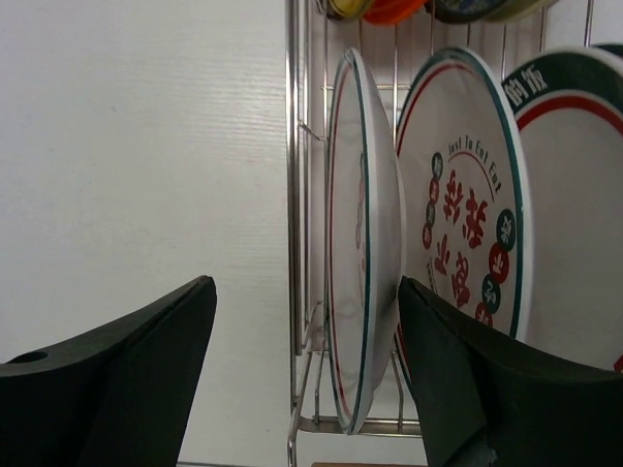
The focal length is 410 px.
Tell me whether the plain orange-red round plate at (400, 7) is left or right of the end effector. right
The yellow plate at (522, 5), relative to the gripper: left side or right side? right
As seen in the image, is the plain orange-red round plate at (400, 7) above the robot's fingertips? Yes
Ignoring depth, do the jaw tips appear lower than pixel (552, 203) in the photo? Yes
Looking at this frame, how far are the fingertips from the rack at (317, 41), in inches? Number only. 10.2
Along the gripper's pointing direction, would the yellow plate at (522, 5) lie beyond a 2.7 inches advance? Yes
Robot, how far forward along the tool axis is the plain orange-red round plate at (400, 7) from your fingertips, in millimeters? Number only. 176
